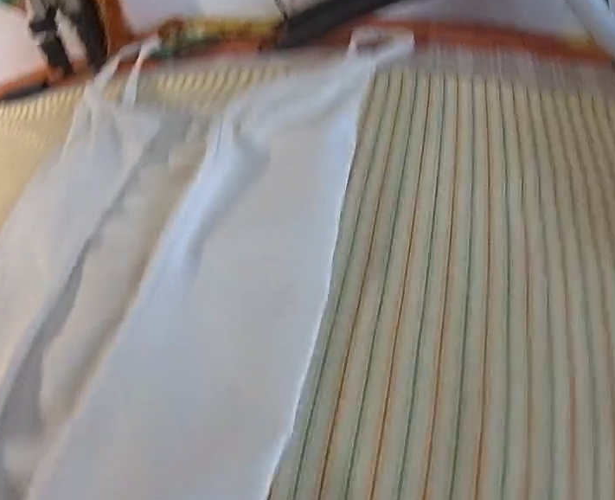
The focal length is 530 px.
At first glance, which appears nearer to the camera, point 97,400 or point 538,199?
point 97,400

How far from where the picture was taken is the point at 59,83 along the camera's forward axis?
49.0 cm

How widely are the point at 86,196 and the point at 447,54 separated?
282 mm

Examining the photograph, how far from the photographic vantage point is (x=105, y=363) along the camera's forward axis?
0.23 m

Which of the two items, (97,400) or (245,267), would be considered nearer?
(97,400)

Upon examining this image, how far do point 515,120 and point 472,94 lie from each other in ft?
0.12

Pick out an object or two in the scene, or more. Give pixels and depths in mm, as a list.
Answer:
- striped bedsheet (555, 416): 185 mm

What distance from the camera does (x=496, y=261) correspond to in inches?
9.51

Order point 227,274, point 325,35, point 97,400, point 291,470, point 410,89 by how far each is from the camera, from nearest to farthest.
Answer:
point 291,470 < point 97,400 < point 227,274 < point 410,89 < point 325,35

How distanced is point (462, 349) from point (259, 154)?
166 millimetres

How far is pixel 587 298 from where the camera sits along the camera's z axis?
22.1 cm

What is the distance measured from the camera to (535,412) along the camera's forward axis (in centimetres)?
18.8

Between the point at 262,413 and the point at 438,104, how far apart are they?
0.779 ft

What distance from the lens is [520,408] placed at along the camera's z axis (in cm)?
19.0

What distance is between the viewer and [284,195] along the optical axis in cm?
27.8

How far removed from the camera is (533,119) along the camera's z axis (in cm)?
31.6

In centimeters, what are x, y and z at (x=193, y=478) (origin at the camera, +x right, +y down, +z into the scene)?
(-4.2, 8.4, 17.9)

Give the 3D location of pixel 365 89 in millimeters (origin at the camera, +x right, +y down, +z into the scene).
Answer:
(41, -112, 354)
